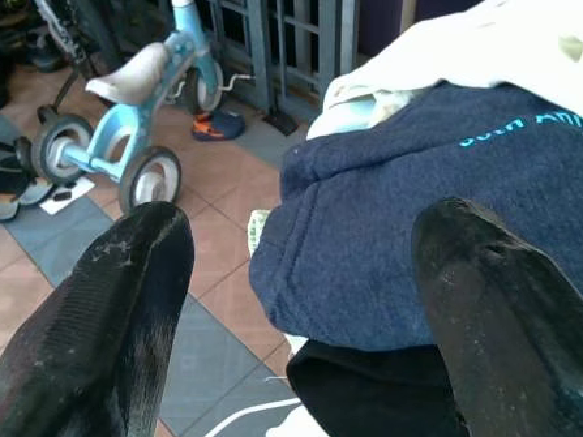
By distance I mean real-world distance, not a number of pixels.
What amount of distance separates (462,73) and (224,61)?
3.949ft

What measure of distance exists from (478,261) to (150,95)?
1.16m

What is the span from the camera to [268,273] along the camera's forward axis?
242mm

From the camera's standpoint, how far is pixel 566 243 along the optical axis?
0.17 meters

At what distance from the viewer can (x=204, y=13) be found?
1.34 m

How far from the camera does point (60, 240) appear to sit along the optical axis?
1.15 meters

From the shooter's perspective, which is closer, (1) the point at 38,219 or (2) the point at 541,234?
(2) the point at 541,234

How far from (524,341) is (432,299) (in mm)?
33

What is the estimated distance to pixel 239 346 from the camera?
0.97 metres

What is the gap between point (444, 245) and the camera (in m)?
0.09

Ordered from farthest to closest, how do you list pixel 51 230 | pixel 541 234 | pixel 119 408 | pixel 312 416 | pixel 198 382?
pixel 51 230, pixel 198 382, pixel 312 416, pixel 541 234, pixel 119 408

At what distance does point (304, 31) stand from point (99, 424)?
4.033 ft

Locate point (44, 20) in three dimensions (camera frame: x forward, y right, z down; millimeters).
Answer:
(1609, -773, -622)

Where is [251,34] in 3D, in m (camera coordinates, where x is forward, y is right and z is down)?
(1.248, -0.096, -0.439)

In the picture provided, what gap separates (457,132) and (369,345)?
95mm

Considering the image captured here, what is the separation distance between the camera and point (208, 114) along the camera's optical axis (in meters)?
1.33

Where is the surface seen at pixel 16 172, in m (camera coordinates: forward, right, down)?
(1.243, -0.660, -0.109)

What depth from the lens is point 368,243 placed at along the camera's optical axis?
219 mm

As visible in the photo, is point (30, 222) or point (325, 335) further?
point (30, 222)

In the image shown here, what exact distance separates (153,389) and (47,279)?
1.12 meters

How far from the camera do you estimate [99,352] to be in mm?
60

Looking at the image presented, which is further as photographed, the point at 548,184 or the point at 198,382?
the point at 198,382

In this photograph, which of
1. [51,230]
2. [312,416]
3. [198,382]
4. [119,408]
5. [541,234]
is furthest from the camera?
[51,230]
